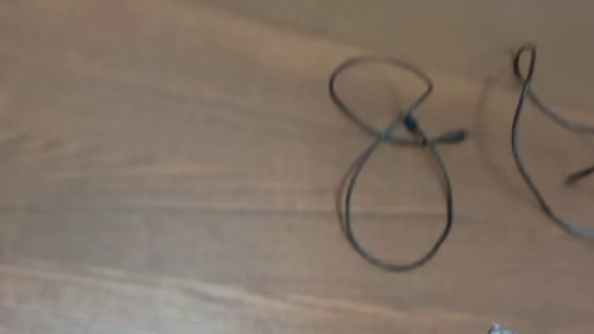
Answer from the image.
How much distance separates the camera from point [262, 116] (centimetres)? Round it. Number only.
60
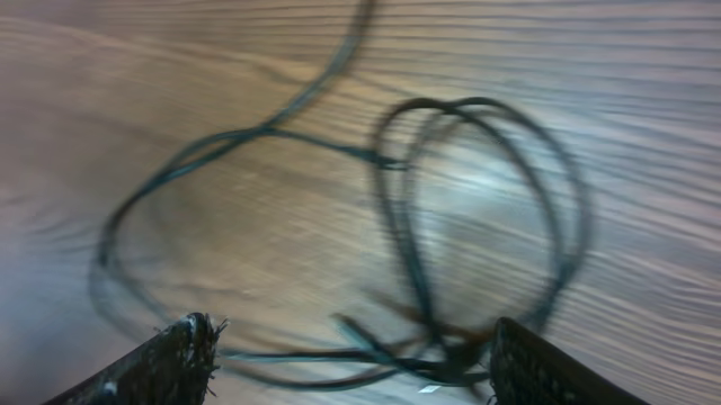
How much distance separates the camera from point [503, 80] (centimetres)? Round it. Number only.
21
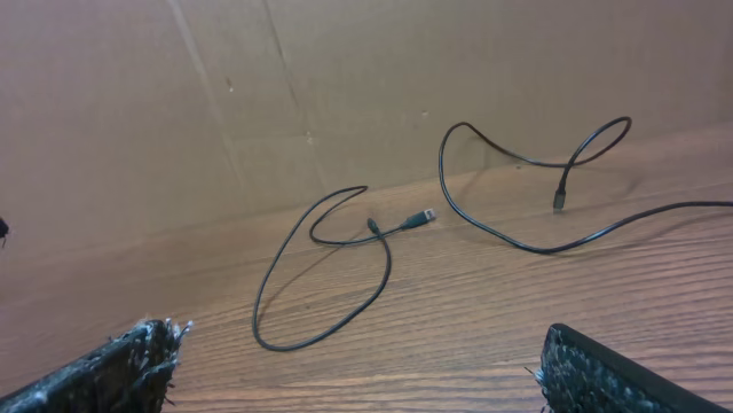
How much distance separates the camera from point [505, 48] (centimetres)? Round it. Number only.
53
